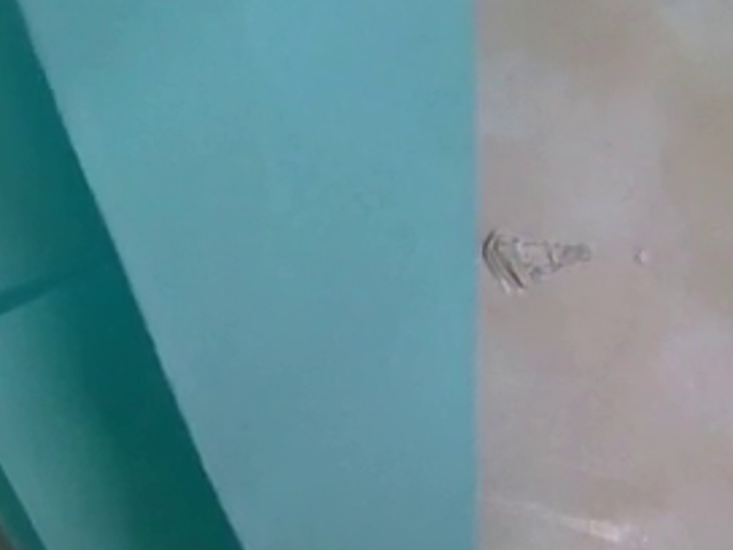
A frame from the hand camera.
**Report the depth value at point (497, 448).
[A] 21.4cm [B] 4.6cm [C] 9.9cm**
C

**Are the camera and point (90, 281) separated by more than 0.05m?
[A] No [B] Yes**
B

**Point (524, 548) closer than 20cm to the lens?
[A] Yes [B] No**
A

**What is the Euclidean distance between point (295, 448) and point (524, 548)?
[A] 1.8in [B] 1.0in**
B

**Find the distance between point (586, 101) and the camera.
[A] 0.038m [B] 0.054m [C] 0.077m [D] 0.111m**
D

